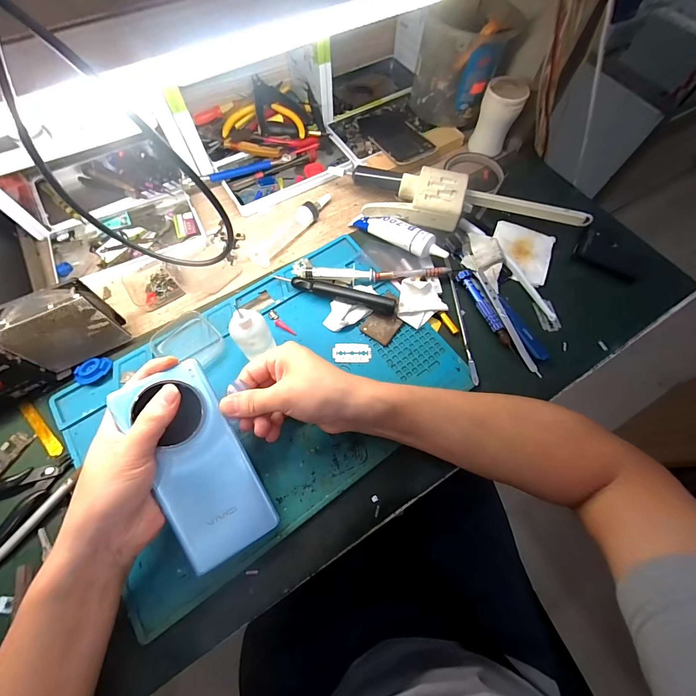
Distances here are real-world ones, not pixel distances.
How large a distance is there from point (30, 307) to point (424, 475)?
0.387m

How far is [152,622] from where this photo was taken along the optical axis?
0.265 m

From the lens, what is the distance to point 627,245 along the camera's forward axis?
1.333ft

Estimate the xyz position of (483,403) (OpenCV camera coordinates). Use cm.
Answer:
(11.8, 4.8, 28.4)

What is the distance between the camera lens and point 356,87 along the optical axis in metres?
0.549

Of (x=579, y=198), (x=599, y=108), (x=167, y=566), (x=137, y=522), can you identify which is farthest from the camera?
(x=599, y=108)

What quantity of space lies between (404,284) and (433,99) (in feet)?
0.983

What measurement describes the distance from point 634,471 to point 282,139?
22.03 inches

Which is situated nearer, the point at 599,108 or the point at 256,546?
the point at 256,546

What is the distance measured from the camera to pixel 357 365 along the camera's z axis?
35.9 centimetres

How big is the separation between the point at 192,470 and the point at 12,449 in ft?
0.653

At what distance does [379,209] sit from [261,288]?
0.178 m

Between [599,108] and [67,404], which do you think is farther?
[599,108]

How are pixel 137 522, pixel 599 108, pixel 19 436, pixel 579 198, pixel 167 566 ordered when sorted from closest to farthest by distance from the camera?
1. pixel 137 522
2. pixel 167 566
3. pixel 19 436
4. pixel 579 198
5. pixel 599 108

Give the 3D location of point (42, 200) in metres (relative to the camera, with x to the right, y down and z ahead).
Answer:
(-0.398, -0.192, 0.425)

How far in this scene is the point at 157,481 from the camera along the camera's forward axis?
26.2 cm

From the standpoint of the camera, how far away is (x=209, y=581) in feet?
0.909

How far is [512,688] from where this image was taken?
33.2 centimetres

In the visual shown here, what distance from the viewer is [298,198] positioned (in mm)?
465

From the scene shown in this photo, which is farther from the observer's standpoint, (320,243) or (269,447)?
(320,243)

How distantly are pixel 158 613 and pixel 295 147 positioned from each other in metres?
0.569

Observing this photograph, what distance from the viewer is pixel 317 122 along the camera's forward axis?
49.8cm

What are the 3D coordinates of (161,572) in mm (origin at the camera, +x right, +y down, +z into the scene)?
(-160, 192, 279)
